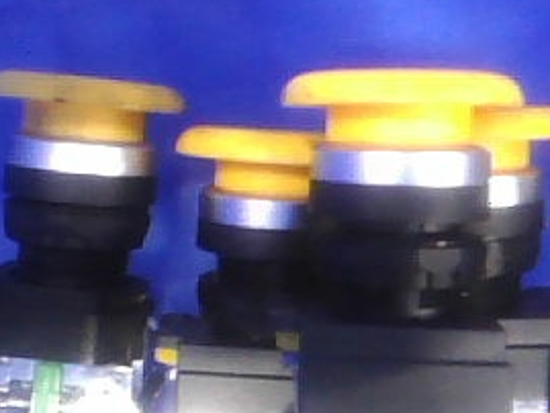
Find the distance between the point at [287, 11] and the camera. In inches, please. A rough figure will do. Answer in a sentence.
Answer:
In camera coordinates, the point at [287, 11] has a depth of 8 inches.
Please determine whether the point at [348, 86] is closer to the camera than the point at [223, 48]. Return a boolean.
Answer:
True
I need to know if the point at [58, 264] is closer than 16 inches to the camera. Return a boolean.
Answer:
True
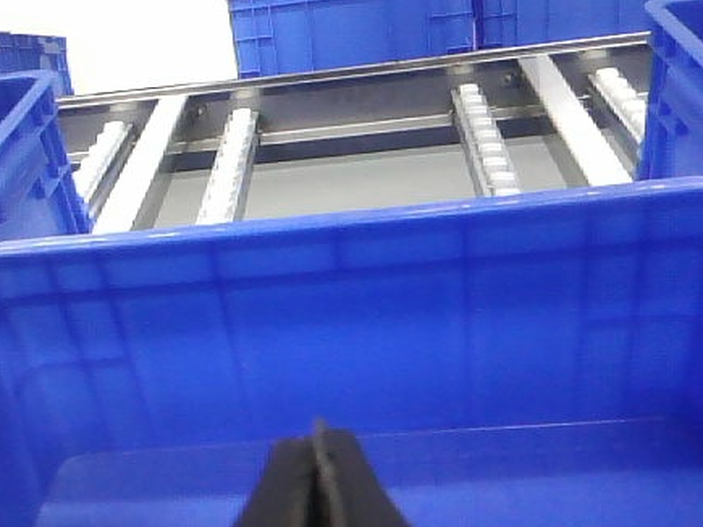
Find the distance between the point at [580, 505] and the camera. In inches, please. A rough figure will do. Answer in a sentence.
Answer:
In camera coordinates, the point at [580, 505] has a depth of 18 inches.
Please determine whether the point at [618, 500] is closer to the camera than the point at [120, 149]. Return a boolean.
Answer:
True
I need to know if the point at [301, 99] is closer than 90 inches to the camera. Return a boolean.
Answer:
True
